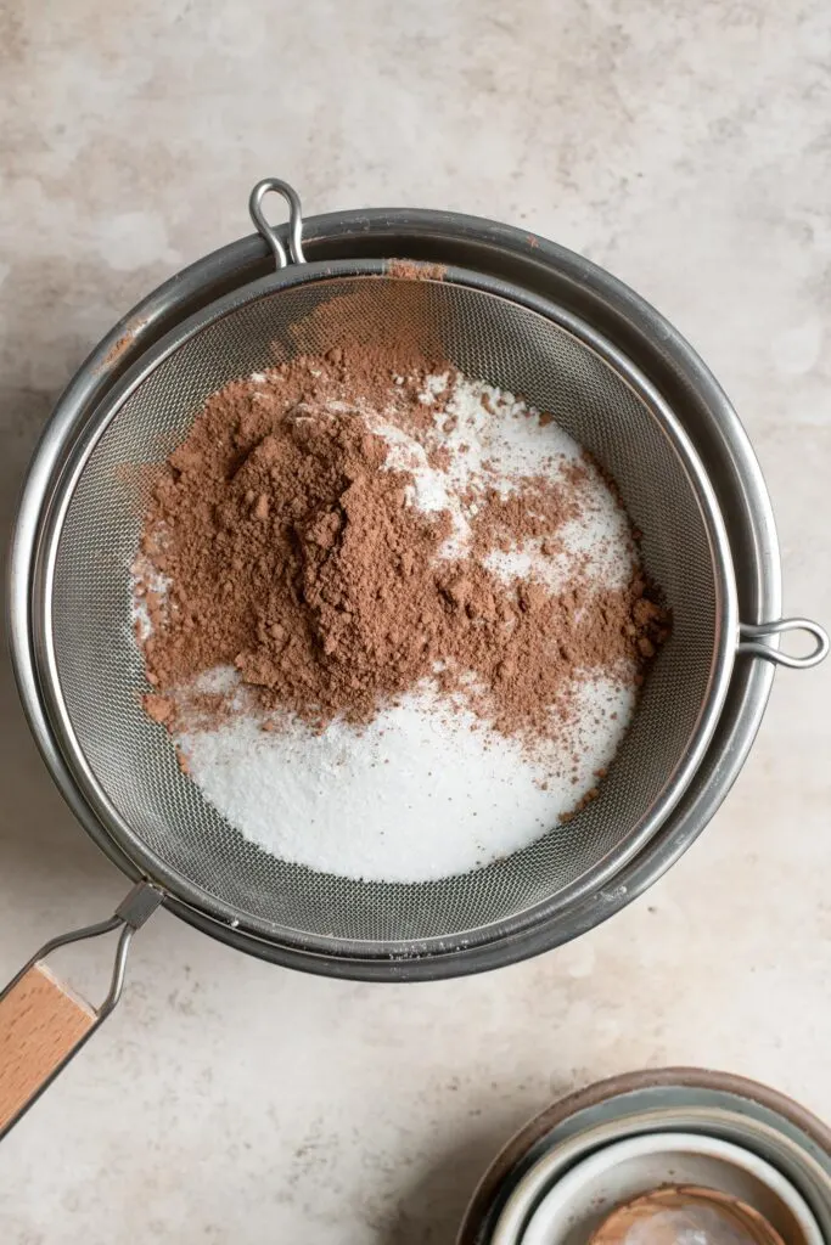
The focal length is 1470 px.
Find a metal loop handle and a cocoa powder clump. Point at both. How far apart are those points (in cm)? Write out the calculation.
Metal loop handle: at (270, 229), depth ≈ 40.9 cm
Cocoa powder clump: at (364, 565), depth ≈ 39.4 cm
Offset across the image ≈ 9.8 cm
Depth offset = 40.9 − 39.4 = 1.5 cm
Total distance = √(offset across the image² + depth offset²) = √(9.8² + 1.5²) = 9.9 cm
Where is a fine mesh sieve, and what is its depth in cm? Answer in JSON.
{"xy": [114, 660], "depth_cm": 43.7}
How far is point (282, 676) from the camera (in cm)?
41.1
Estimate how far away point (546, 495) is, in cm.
42.4
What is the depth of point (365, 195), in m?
0.468
